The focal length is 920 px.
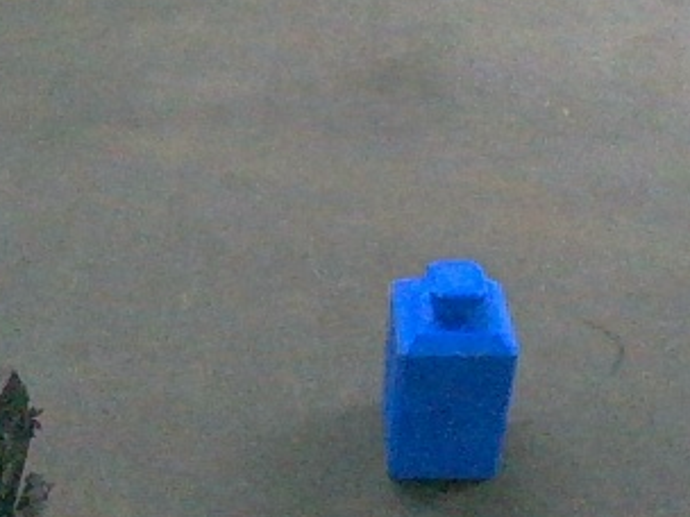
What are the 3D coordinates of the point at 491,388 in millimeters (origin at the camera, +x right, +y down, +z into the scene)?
(56, 50, 355)

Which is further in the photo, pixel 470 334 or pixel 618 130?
pixel 618 130

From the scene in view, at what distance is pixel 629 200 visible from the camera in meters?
0.584

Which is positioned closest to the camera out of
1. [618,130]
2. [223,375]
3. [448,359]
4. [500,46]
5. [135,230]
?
[448,359]

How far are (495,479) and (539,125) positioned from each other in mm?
354

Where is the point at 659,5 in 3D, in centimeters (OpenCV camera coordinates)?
(32.2, -26.0, 92.6)

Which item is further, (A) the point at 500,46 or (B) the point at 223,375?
(A) the point at 500,46

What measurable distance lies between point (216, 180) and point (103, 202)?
7.3 cm

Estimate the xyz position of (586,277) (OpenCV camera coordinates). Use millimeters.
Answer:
(133, 11, 507)

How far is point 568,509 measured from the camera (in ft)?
1.225

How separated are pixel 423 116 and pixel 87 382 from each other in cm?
34.7

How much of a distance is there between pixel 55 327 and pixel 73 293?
0.029 metres

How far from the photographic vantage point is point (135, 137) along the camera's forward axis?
63.8cm

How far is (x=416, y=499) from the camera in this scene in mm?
376

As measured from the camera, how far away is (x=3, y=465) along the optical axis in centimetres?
9.3

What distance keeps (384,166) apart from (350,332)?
0.181 m

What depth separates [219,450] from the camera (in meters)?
0.395

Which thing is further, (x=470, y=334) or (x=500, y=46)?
(x=500, y=46)

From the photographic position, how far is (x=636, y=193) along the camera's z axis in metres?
0.593

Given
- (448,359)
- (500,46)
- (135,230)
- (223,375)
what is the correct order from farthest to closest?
(500,46), (135,230), (223,375), (448,359)

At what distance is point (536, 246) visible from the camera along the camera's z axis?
0.533m

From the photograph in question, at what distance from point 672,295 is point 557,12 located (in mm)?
483

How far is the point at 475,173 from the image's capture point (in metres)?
0.606
